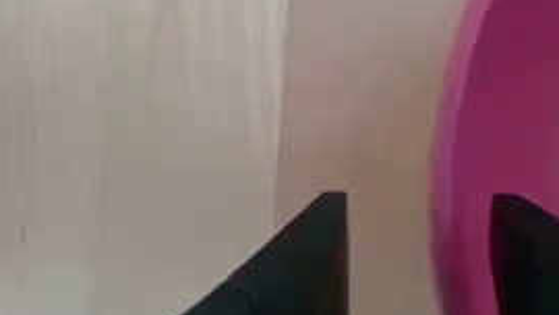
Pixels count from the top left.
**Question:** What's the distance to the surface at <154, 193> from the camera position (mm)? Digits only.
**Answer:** 179

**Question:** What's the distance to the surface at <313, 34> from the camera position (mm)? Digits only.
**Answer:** 168

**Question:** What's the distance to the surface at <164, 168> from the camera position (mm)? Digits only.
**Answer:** 178

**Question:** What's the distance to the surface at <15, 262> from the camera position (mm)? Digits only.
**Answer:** 188

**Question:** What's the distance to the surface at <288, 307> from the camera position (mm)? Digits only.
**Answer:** 73

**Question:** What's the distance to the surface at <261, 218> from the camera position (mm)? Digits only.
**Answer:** 174

